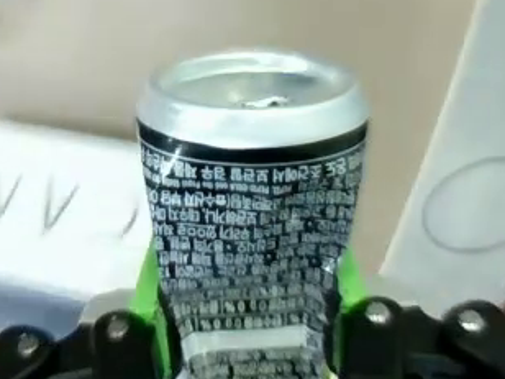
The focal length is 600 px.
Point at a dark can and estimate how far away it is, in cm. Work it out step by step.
Position in the image: (253, 235)
Opposite edges: (155, 258), (342, 254)
Apparent span = sqrt((342 - 155)**2 + (258 - 254)**2) = 187 px
Physical span ~ 3.8 cm
Depth = focal length * physical span / apparent span = 600 * 3.8 / 187 = 12.2 cm
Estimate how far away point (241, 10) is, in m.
0.351
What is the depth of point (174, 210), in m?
0.114
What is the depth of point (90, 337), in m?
0.109
